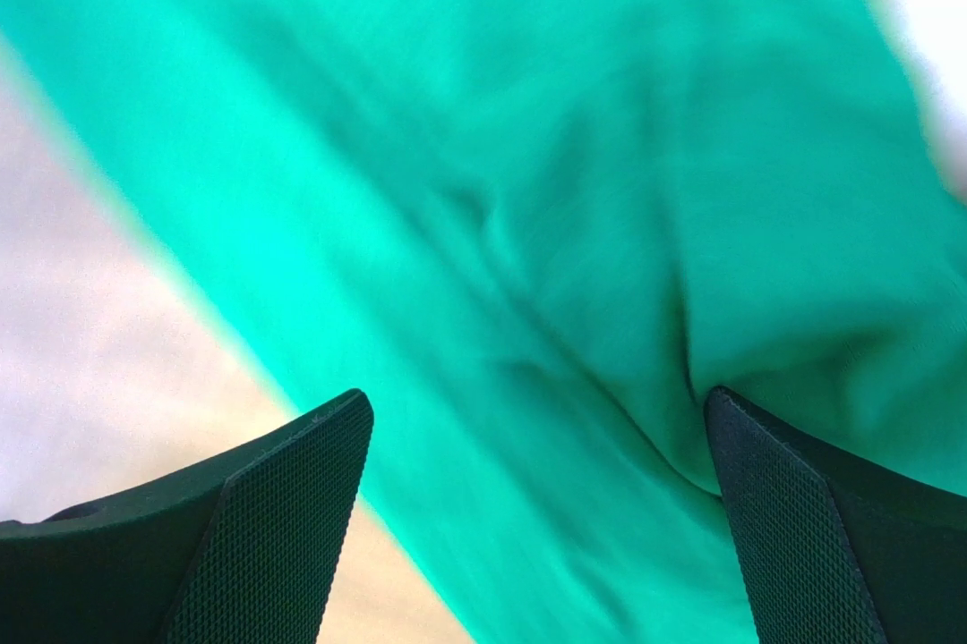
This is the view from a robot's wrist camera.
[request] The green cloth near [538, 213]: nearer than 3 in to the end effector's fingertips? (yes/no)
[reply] Yes.
